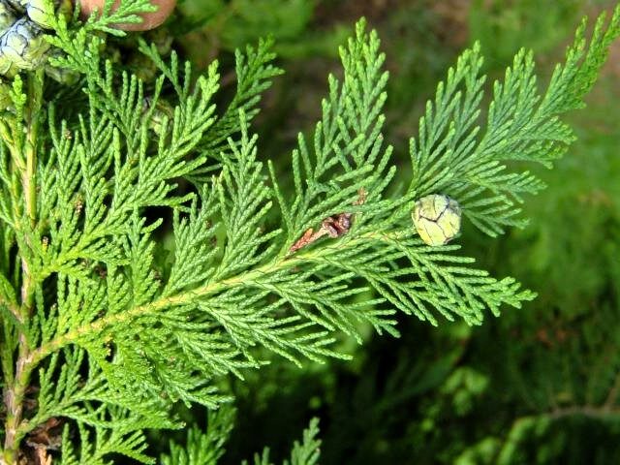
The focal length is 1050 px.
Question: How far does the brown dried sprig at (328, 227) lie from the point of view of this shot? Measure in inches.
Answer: Roughly 8.3 inches from the viewpoint.

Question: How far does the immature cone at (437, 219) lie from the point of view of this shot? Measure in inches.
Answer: Roughly 8.0 inches from the viewpoint.

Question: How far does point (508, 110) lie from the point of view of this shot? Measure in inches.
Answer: Roughly 8.4 inches from the viewpoint.

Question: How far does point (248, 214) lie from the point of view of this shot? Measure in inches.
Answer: Roughly 8.2 inches from the viewpoint.

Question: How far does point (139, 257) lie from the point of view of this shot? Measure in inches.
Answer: Roughly 8.1 inches from the viewpoint.

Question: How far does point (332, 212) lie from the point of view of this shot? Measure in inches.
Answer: Roughly 8.2 inches from the viewpoint.

